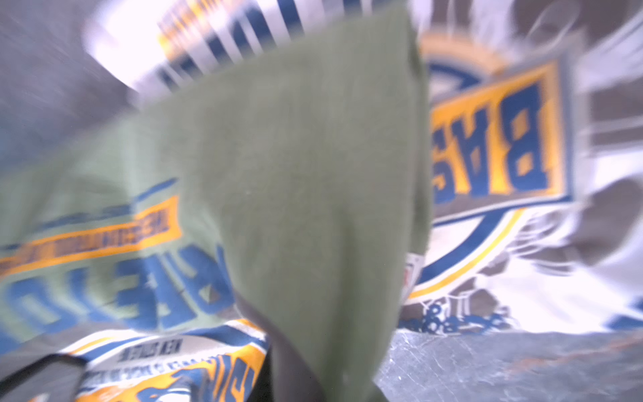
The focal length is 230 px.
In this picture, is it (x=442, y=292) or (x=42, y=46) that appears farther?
(x=42, y=46)

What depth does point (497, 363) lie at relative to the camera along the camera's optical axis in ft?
0.502

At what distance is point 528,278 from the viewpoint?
10.1 cm

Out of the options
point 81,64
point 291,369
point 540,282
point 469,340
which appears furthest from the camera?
point 81,64

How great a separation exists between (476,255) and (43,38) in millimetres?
333

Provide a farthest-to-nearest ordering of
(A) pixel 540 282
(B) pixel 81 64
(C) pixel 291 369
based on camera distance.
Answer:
(B) pixel 81 64
(A) pixel 540 282
(C) pixel 291 369

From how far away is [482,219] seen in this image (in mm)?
104

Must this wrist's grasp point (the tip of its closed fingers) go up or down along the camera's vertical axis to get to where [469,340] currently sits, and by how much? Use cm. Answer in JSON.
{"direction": "down", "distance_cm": 3.8}

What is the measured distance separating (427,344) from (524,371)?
5.9 cm

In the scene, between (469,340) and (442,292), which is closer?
(442,292)

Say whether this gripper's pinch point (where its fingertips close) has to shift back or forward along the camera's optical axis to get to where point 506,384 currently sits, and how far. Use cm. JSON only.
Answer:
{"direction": "forward", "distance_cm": 6.1}

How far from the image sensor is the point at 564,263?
0.311ft

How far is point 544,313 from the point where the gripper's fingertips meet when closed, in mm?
106

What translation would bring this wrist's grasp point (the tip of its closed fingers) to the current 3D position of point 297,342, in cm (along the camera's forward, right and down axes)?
(-2.2, -0.2, -0.8)

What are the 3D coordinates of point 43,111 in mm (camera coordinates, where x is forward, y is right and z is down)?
(200, -236, -75)

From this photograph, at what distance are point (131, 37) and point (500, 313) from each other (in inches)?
10.62

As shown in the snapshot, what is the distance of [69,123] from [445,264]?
30.4cm

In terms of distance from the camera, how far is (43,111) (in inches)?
7.88

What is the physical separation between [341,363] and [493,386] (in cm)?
16.9

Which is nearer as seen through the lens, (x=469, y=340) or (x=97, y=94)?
(x=469, y=340)

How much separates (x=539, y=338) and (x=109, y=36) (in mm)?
346

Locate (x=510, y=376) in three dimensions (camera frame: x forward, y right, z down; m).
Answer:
(0.153, 0.138, 0.111)

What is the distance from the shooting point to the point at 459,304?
0.114 meters

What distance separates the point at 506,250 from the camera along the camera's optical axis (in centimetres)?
10.3

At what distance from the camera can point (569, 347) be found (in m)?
0.138

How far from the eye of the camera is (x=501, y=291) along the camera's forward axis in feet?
0.346

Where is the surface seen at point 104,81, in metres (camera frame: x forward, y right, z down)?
(0.174, -0.157, -0.087)
